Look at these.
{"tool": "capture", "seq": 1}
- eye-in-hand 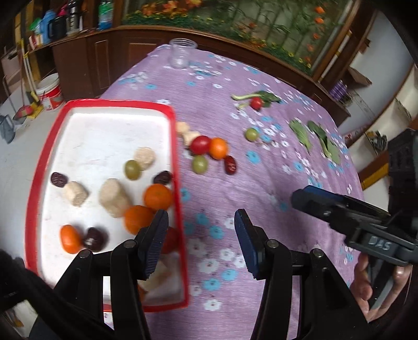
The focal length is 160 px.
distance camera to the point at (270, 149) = 32 cm.
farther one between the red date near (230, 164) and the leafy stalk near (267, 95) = The leafy stalk.
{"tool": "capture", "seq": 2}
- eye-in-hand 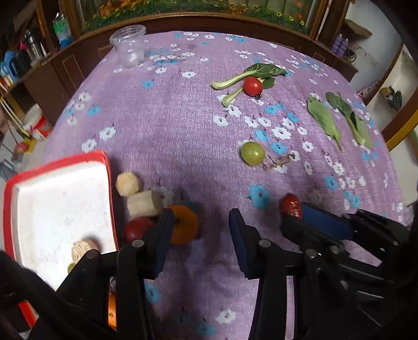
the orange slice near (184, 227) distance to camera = 12 cm.
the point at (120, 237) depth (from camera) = 14 cm.
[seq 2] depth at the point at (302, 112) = 23 cm.
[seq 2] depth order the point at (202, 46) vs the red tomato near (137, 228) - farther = The point at (202, 46).
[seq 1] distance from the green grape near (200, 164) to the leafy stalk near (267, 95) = 36 cm.
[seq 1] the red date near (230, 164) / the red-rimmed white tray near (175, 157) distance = 9 cm.
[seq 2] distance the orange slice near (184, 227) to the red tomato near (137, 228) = 4 cm.
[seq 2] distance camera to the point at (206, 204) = 16 cm.
